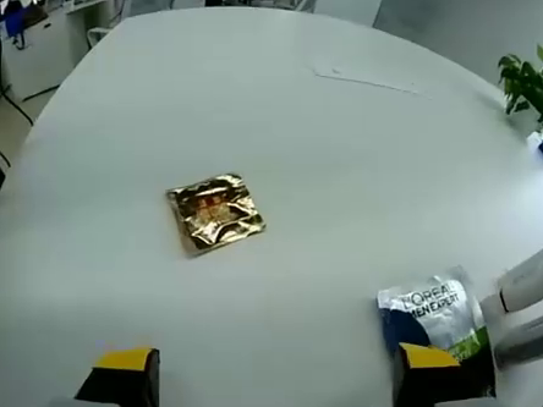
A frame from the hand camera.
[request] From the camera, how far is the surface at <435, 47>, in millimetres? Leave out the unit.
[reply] 2050
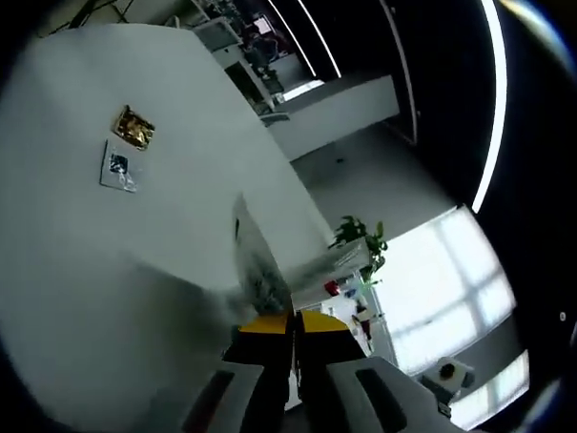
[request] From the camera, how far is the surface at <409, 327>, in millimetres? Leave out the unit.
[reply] 1756
